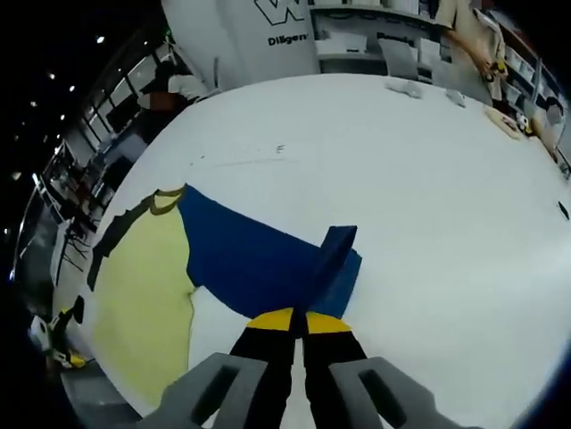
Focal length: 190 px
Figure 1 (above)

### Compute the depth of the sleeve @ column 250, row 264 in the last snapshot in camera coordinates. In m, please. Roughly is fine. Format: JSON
{"result_m": 0.23}

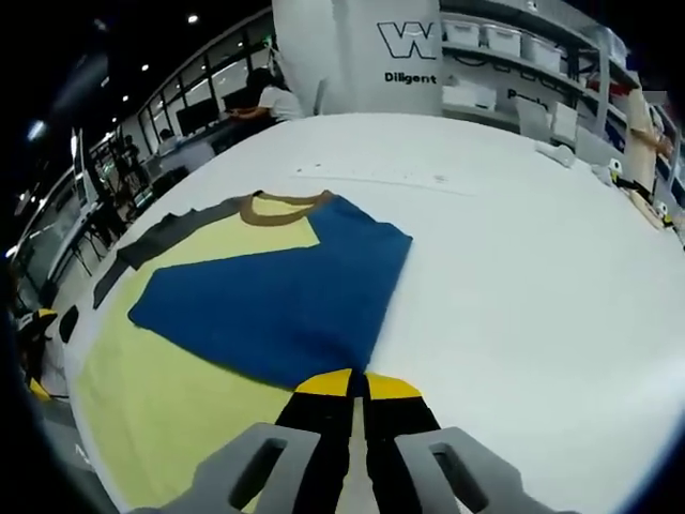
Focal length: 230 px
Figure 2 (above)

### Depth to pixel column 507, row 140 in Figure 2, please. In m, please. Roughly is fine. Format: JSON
{"result_m": 0.48}

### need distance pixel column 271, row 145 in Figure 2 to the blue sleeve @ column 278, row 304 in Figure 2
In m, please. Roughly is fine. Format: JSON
{"result_m": 0.56}

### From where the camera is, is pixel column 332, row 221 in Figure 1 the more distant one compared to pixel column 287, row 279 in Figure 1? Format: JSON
{"result": true}

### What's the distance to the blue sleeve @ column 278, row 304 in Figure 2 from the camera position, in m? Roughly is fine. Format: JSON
{"result_m": 0.16}

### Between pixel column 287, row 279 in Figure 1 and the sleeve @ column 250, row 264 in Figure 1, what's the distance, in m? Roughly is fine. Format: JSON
{"result_m": 0.05}

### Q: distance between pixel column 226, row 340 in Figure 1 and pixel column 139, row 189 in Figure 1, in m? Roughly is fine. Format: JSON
{"result_m": 0.52}

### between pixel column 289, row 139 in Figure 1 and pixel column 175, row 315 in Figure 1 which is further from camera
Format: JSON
{"result": "pixel column 289, row 139 in Figure 1"}

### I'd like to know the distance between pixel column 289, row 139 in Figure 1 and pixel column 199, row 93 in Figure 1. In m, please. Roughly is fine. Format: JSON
{"result_m": 1.86}

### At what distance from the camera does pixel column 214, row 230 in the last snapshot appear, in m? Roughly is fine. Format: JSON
{"result_m": 0.26}

